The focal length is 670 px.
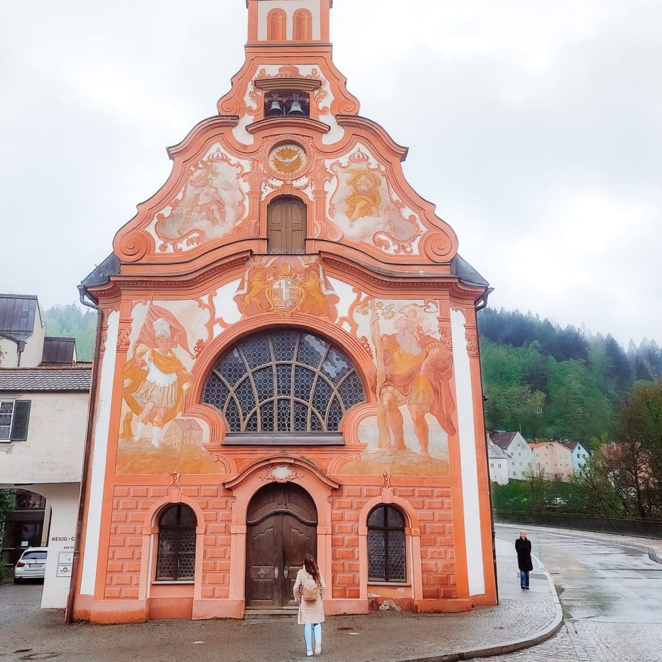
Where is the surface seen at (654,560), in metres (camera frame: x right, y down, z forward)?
(12.71, 9.03, 26.12)

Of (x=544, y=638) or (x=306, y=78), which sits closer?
(x=544, y=638)

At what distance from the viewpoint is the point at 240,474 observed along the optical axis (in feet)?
48.7

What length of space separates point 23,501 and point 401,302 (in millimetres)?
24982

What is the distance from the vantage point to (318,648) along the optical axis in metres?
10.7

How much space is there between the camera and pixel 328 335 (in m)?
16.1

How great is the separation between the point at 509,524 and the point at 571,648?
48.4m

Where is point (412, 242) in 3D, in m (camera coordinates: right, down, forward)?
(2.08, -2.28, 17.08)

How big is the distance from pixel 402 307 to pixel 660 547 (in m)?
22.4

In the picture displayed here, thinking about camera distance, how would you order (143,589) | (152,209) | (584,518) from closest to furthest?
(143,589)
(152,209)
(584,518)

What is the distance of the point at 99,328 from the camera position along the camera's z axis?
16516 millimetres

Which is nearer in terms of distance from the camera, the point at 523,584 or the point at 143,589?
the point at 143,589

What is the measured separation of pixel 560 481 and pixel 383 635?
1900 inches

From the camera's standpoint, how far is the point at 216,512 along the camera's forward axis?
1501 cm

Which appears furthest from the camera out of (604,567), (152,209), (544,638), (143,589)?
(604,567)

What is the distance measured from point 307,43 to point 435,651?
1606 cm

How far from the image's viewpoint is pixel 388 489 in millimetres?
15094

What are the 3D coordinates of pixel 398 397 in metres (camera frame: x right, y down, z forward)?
(1.60, 1.58, 15.71)

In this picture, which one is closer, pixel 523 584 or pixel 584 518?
pixel 523 584

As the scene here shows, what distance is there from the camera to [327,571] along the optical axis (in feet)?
47.9

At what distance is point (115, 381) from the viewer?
15.8 meters

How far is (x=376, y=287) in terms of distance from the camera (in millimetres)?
16391

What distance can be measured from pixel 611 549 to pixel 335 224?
23290mm
